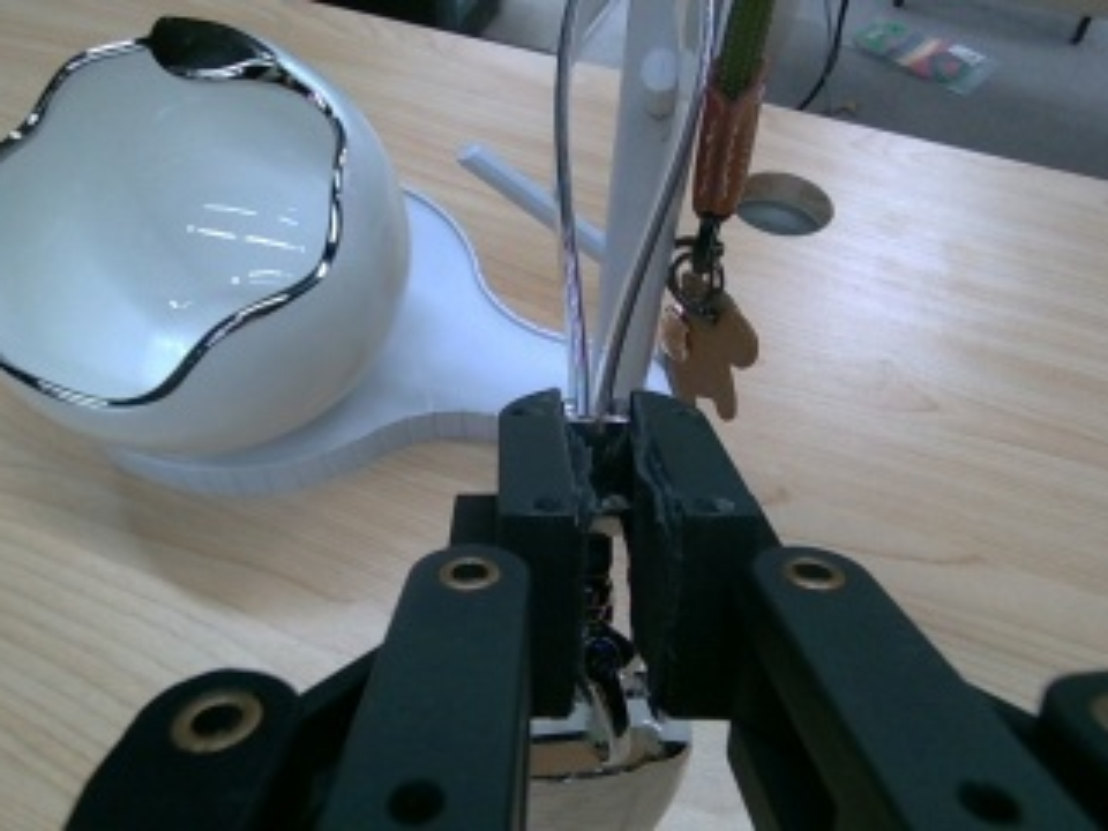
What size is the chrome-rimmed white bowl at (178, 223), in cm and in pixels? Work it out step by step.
Actual span ≈ 12.1 cm
Edges: (35, 405), (338, 91)
Span in the image = sqrt((338 - 35)^2 + (405 - 91)^2) = 436 px
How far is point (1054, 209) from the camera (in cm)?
36.2
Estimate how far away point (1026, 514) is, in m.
0.260
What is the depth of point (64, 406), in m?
0.201
